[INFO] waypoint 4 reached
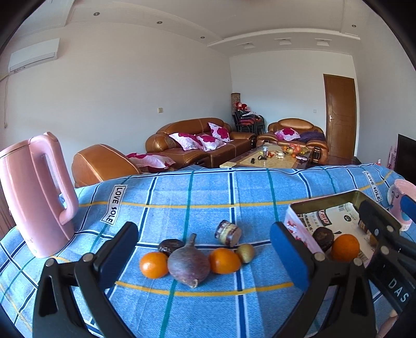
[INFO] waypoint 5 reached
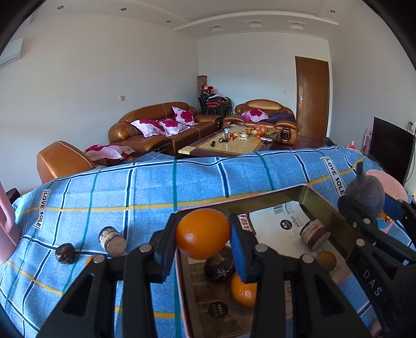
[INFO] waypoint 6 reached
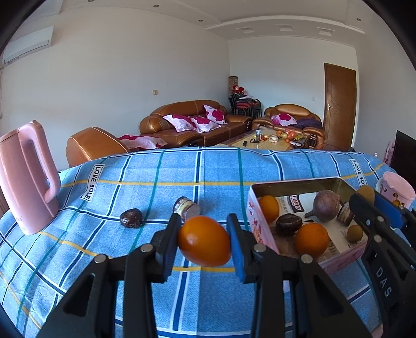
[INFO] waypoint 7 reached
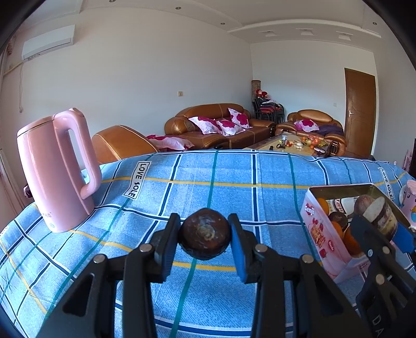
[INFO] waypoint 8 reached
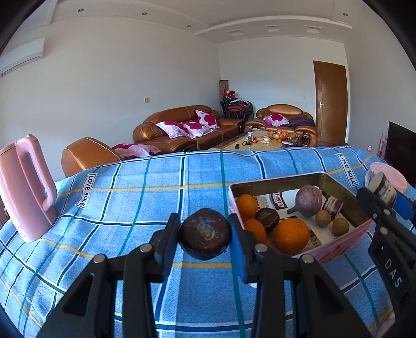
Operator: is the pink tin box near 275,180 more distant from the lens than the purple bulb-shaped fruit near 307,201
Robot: Yes
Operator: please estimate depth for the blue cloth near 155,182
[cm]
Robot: Roughly 30.6 cm
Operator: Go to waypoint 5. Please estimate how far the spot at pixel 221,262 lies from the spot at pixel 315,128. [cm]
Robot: Roughly 427.4 cm
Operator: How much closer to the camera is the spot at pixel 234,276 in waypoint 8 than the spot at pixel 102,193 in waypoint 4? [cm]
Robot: 15.7 cm
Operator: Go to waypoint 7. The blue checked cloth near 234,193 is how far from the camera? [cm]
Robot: Roughly 27.6 cm
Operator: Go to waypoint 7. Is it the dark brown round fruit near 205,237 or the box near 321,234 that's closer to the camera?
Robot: The dark brown round fruit
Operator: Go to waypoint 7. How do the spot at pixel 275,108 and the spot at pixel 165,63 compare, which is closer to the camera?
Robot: The spot at pixel 165,63
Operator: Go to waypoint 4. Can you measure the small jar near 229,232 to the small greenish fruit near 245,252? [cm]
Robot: Roughly 3.8 cm
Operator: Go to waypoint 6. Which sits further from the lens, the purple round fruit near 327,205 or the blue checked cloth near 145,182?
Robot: The blue checked cloth
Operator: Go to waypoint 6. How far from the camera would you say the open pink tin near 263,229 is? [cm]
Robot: Roughly 16.1 cm
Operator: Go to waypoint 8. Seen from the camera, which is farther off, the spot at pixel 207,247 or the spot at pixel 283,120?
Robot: The spot at pixel 283,120
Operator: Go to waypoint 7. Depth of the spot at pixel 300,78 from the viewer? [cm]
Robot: Roughly 280.8 cm
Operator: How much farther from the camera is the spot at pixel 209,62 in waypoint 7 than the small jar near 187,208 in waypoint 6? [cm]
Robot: 236.0 cm
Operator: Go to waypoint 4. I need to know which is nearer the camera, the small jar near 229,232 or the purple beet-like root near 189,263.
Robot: The purple beet-like root
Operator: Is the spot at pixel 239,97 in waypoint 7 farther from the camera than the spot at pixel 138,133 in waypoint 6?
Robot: Yes
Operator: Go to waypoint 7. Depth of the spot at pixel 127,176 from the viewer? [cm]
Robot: Roughly 32.5 cm
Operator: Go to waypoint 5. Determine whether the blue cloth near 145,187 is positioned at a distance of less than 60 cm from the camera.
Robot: Yes
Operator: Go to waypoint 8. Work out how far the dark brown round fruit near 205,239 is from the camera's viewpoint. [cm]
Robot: Roughly 9.7 cm
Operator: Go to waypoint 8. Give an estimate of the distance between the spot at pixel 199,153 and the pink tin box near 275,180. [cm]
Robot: Roughly 16.9 cm
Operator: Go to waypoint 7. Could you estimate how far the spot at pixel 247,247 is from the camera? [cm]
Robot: Roughly 8.1 cm
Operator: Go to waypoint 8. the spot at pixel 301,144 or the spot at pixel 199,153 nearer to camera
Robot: The spot at pixel 199,153
